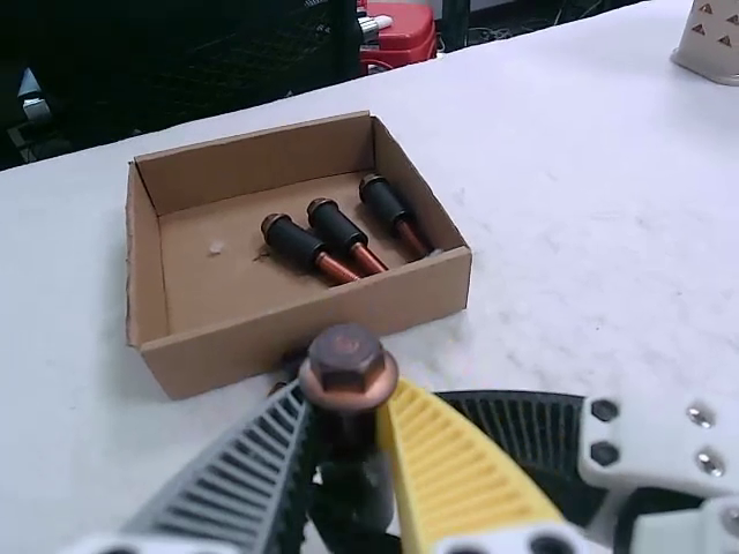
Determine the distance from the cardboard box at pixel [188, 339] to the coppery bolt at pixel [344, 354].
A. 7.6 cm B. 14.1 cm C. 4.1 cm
B.

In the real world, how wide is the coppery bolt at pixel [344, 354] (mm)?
16 mm

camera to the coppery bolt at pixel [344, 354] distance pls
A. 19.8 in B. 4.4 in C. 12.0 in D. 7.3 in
B.

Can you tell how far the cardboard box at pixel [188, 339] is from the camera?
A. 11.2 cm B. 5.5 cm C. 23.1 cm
C.

